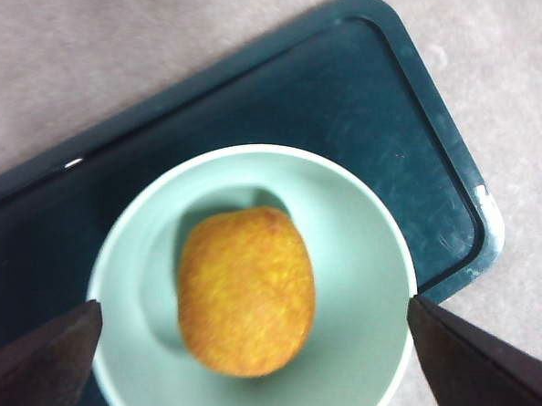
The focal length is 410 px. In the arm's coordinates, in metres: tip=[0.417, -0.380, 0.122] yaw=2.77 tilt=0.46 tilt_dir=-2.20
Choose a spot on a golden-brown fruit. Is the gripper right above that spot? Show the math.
Golden-brown fruit: pixel (245, 291)
Where the gripper would land: (248, 294)
Error right in the picture ~ -0.001 m
Error up in the picture ~ 0.002 m
Picture right, in the arm's axes = (cos(yaw), sin(yaw)) = (cos(2.77), sin(2.77)) = (-0.932, 0.363)
Picture up, in the arm's axes = (-sin(yaw), cos(yaw)) = (-0.363, -0.932)
Move = error right * picture right + error up * picture up = -0.001 * (-0.932, 0.363) + 0.002 * (-0.363, -0.932) = (0.000, -0.002) m
Goal = tip + move = (0.417, -0.380) + (0.000, -0.002) = (0.417, -0.382) m
Length of the move = sqrt(0.000**2 + (-0.002)**2) = 0.002 m
Lined up (within 0.02 m)? 0.002 < 0.02, so yes
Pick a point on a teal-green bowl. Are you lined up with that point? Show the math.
Teal-green bowl: pixel (349, 254)
Where the gripper would land: (248, 294)
Error right in the picture ~ 0.049 m
Error up in the picture ~ 0.015 m
Picture right, in the arm's axes = (cos(yaw), sin(yaw)) = (cos(2.77), sin(2.77)) = (-0.932, 0.363)
Picture up, in the arm's axes = (-sin(yaw), cos(yaw)) = (-0.363, -0.932)
Move = error right * picture right + error up * picture up = 0.049 * (-0.932, 0.363) + 0.015 * (-0.363, -0.932) = (-0.051, 0.004) m
Goal = tip + move = (0.417, -0.380) + (-0.051, 0.004) = (0.366, -0.376) m
Length of the move = sqrt((-0.051)**2 + 0.004**2) = 0.051 m
Lined up (within 0.02 m)? 0.051 >= 0.02, so no
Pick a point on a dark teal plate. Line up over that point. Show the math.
Dark teal plate: pixel (324, 109)
Where the gripper would land: (248, 294)
Error right in the picture ~ 0.046 m
Error up in the picture ~ 0.090 m
Picture right, in the arm's axes = (cos(yaw), sin(yaw)) = (cos(2.77), sin(2.77)) = (-0.932, 0.363)
Picture up, in the arm's axes = (-sin(yaw), cos(yaw)) = (-0.363, -0.932)
Move = error right * picture right + error up * picture up = 0.046 * (-0.932, 0.363) + 0.090 * (-0.363, -0.932) = (-0.076, -0.067) m
Goal = tip + move = (0.417, -0.380) + (-0.076, -0.067) = (0.341, -0.447) m
Length of the move = sqrt((-0.076)**2 + (-0.067)**2) = 0.101 m
Lined up before the move (within 0.02 m)? 0.101 >= 0.02, so no
